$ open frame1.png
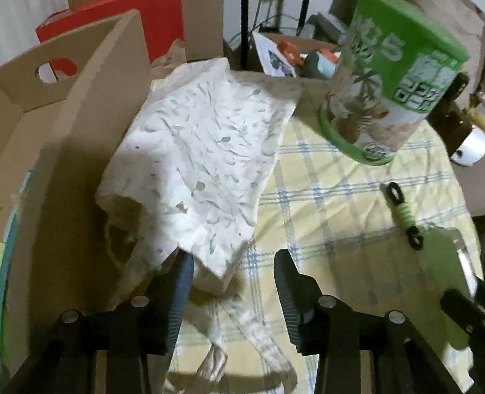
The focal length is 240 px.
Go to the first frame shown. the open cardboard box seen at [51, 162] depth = 7.8 cm
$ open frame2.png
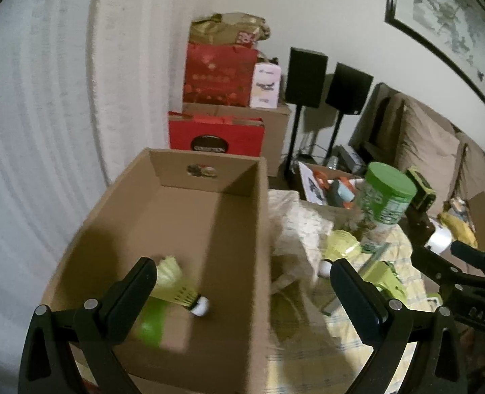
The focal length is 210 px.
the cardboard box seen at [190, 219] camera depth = 36.2 cm
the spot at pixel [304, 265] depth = 23.9 cm
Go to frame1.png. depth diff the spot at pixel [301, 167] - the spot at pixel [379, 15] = 9.5 cm
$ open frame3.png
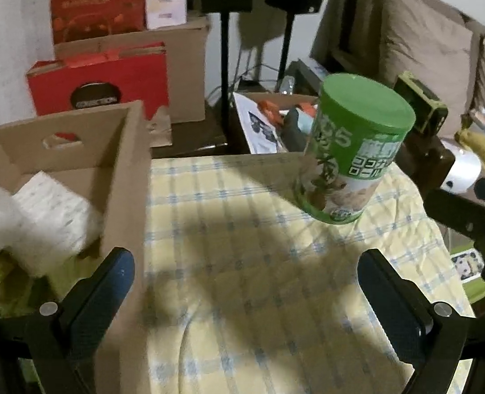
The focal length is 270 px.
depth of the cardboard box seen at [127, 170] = 20.8 cm
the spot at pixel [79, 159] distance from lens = 31.4 cm
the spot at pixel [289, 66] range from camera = 104.4 cm
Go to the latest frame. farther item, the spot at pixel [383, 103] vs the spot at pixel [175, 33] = The spot at pixel [175, 33]
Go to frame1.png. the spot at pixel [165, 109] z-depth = 13.5 cm
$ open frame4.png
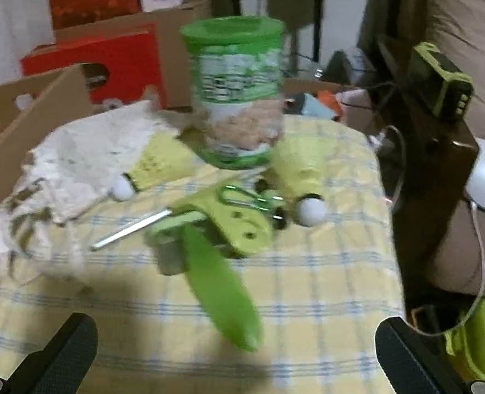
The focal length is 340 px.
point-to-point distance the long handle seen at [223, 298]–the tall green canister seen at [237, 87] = 18.7 cm
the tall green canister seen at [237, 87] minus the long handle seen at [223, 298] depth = 6.3 cm
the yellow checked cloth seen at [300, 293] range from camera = 25.2 cm
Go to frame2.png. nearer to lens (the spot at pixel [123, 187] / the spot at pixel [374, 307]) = The spot at pixel [374, 307]
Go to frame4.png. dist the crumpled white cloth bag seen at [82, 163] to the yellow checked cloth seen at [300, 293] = 25.3 cm
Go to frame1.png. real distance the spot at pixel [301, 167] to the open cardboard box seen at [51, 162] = 18.0 cm
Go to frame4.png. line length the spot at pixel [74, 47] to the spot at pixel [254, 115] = 54.2 cm
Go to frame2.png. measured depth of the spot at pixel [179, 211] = 37.4 cm
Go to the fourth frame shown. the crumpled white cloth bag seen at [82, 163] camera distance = 32.6 cm
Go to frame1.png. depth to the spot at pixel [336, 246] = 17.0 cm
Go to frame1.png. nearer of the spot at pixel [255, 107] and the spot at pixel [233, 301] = The spot at pixel [233, 301]
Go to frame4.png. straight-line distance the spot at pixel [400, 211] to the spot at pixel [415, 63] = 28.3 cm
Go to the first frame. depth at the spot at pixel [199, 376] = 12.1 cm
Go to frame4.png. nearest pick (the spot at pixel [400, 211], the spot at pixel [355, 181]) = The spot at pixel [355, 181]
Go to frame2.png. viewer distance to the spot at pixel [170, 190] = 41.5 cm
